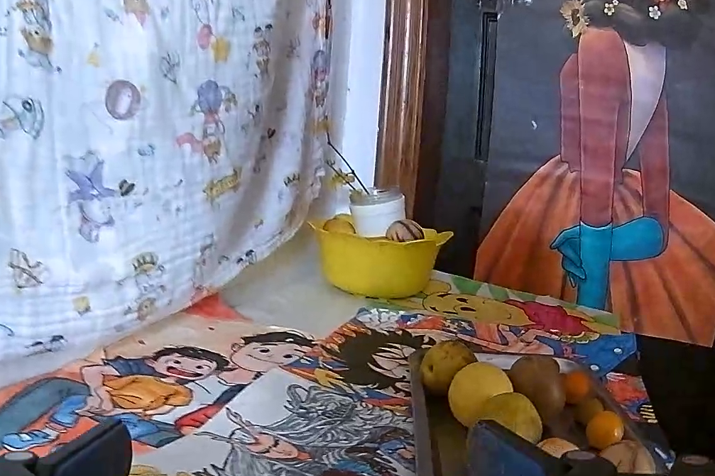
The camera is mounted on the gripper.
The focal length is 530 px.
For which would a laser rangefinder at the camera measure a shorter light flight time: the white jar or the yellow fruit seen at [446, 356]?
the yellow fruit
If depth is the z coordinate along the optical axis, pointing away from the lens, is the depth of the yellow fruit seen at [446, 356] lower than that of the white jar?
yes
